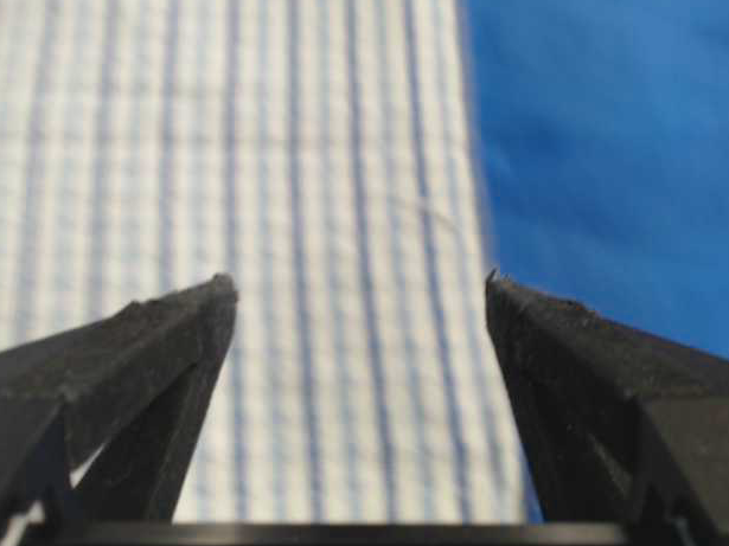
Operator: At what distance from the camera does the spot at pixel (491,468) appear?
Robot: 27.9 centimeters
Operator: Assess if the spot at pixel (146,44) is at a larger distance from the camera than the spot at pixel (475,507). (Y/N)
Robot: Y
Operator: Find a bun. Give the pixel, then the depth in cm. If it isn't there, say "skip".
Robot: skip
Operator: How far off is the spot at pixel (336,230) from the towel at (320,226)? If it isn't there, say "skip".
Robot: 0.6 centimeters
